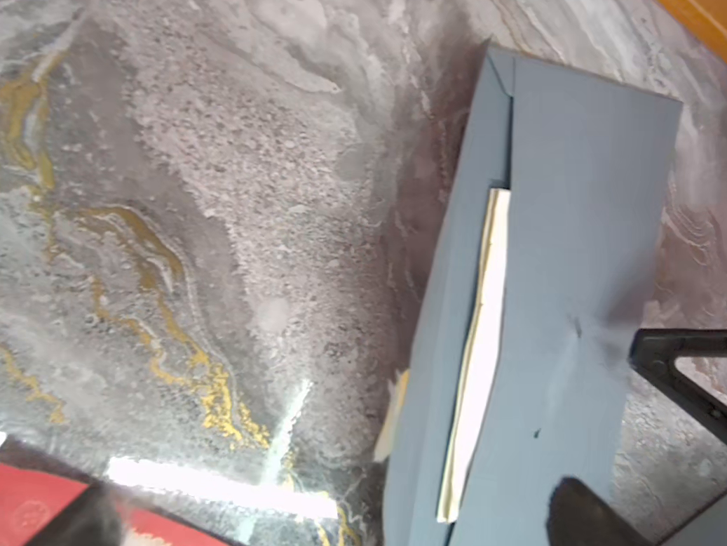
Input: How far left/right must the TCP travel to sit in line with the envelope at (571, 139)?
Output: 9.7 centimeters right.
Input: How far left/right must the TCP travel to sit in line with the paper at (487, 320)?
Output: 6.1 centimeters right.
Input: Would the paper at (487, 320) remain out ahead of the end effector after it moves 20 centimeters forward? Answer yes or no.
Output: No.
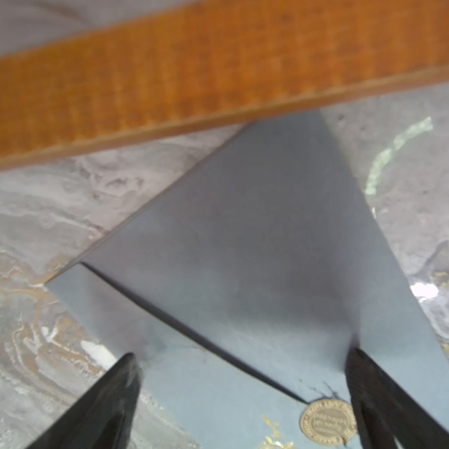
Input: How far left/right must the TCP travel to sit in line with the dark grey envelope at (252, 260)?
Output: 0.3 centimeters right.
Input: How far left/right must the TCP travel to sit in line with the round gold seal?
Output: 3.6 centimeters right.
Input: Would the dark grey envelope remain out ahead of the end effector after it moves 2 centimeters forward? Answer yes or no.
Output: No.
